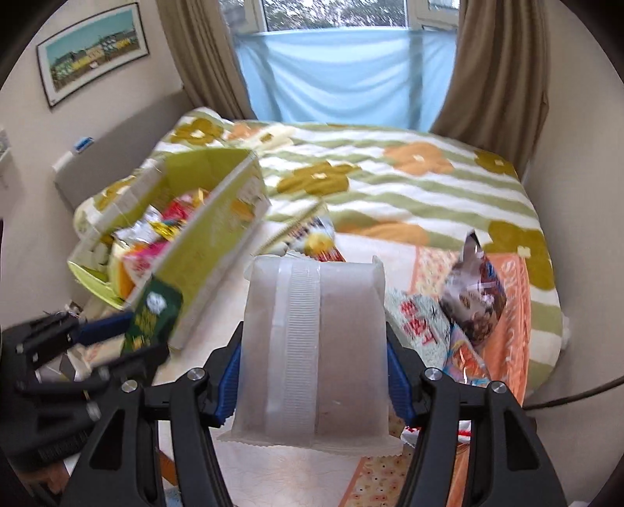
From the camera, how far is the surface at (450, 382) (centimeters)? 7.1 cm.
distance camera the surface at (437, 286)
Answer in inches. 12.4 in.
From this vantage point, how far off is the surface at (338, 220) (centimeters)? 68.3 cm.
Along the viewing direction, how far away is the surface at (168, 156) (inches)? 16.9 in.
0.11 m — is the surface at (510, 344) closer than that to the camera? No.
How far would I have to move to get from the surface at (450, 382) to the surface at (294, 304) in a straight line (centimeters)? 7.5 cm.
